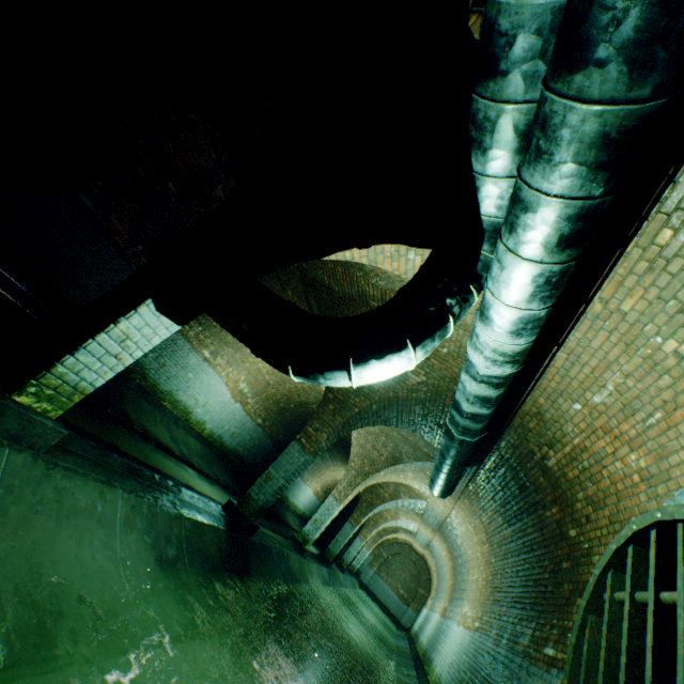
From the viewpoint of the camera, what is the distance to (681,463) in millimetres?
3029

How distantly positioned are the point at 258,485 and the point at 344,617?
319 inches

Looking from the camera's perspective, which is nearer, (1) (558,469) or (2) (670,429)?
(2) (670,429)

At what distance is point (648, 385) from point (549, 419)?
179 cm

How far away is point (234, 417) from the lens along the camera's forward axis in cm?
1292

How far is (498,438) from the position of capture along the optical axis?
6477 mm

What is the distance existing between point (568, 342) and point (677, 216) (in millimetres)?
1706

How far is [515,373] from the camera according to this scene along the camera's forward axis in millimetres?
3795

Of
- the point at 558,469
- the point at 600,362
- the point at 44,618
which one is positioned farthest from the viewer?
the point at 558,469

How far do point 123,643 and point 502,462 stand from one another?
6.47m

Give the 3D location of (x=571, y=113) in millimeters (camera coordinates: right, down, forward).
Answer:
(1193, -1187, 1779)

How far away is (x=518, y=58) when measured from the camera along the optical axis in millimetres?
2064

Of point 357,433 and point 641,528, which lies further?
point 357,433

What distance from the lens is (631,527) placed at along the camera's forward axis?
2.70 metres

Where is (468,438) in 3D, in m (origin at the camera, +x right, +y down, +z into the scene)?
(1.94, 1.48, 5.25)

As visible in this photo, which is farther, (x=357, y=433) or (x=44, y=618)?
(x=357, y=433)

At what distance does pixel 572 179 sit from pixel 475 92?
1.00 meters

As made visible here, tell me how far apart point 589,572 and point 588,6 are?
559 centimetres

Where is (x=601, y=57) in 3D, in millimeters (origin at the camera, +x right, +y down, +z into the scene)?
(1186, -1303, 1564)

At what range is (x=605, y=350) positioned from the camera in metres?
3.56

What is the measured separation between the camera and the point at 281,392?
1384cm

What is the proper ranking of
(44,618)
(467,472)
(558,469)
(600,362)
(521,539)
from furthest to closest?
(467,472)
(521,539)
(558,469)
(600,362)
(44,618)

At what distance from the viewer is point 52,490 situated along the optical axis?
2678 mm
